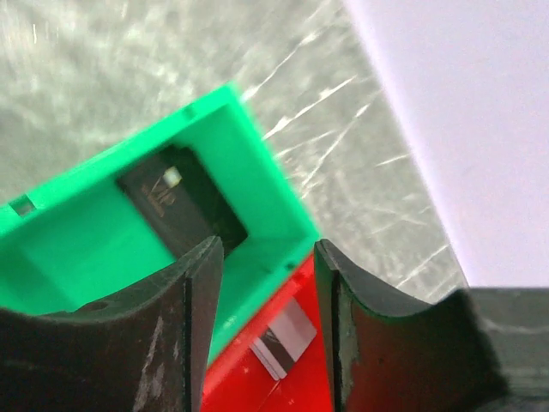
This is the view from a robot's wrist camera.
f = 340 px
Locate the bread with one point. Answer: not in frame
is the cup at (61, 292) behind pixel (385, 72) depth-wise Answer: not found
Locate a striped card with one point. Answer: (283, 339)
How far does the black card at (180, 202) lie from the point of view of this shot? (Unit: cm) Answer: ~25 centimetres
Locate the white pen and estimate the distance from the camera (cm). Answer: no white pen visible
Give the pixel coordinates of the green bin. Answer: (257, 172)
